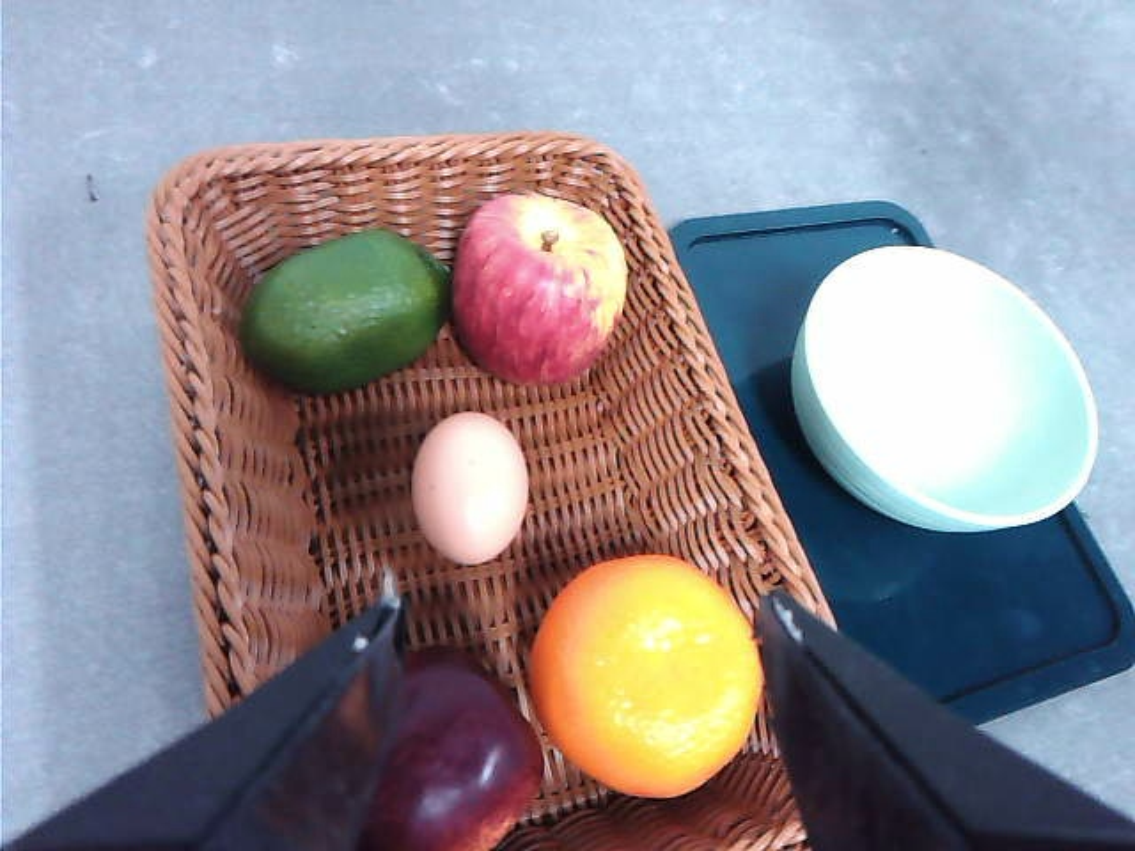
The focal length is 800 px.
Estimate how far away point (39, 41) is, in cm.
39.6
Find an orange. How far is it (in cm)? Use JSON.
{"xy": [644, 665], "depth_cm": 25.4}
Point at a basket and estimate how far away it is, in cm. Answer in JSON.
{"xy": [644, 461], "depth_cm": 33.9}
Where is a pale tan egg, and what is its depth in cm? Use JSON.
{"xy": [470, 474], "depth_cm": 29.0}
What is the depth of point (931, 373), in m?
0.411
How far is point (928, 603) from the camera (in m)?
0.366
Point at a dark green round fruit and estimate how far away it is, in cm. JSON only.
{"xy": [357, 305], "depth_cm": 29.8}
